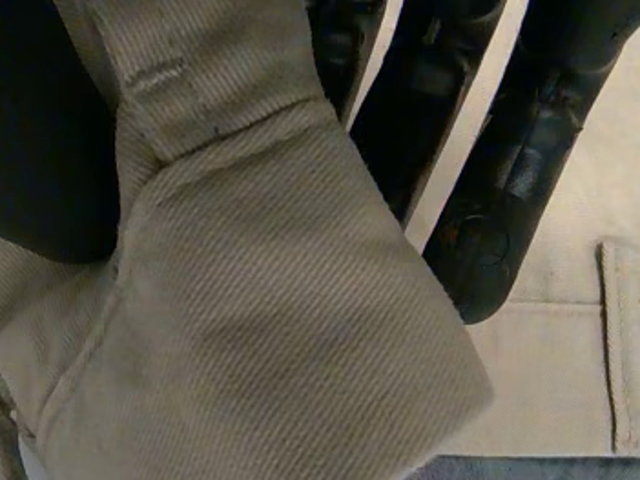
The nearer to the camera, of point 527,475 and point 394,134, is point 394,134.
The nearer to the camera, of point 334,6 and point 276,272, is point 276,272.
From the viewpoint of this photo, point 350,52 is 13.6 centimetres away.
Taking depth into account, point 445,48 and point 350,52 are 1.7 centimetres apart.
